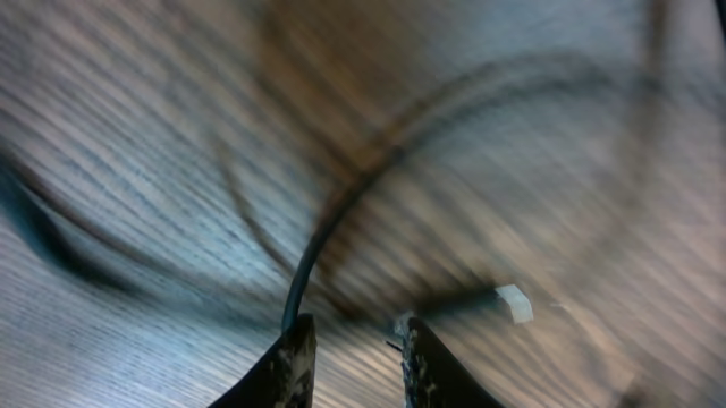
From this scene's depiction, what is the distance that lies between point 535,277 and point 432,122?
60 mm

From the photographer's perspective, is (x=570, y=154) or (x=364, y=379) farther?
(x=364, y=379)

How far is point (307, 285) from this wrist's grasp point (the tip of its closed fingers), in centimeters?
2.3

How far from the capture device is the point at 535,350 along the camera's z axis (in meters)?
0.126

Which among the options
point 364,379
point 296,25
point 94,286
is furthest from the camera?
point 364,379

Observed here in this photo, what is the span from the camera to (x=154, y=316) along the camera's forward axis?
0.111m

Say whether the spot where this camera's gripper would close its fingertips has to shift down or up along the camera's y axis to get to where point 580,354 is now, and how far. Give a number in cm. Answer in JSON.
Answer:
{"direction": "down", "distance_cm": 1.9}

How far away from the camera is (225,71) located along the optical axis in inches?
3.17

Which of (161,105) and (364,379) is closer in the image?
(161,105)

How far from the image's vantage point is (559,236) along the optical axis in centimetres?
10.5

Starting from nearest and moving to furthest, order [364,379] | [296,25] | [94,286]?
1. [296,25]
2. [94,286]
3. [364,379]

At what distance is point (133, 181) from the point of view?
0.091 meters

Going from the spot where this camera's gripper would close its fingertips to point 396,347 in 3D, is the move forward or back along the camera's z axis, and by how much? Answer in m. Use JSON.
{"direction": "forward", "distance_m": 0.027}

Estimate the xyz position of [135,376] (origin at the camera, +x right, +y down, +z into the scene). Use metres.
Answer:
(-0.077, 0.058, 0.123)

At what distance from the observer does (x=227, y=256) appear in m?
0.103

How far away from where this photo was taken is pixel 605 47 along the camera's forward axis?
0.269 ft

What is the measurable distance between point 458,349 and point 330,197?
71 mm

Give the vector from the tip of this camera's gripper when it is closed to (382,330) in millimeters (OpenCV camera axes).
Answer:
(7, 7, 23)

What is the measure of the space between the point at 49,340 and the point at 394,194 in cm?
11.6

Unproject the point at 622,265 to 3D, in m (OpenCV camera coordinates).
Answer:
(0.079, 0.019, 0.111)

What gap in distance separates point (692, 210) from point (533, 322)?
0.055 metres

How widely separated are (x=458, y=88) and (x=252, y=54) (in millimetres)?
47

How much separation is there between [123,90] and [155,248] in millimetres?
42

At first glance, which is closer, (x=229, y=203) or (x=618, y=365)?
(x=229, y=203)

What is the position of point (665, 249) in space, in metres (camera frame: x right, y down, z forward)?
(0.090, 0.013, 0.109)

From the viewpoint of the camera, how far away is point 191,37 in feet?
0.253

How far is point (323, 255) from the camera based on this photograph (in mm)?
104
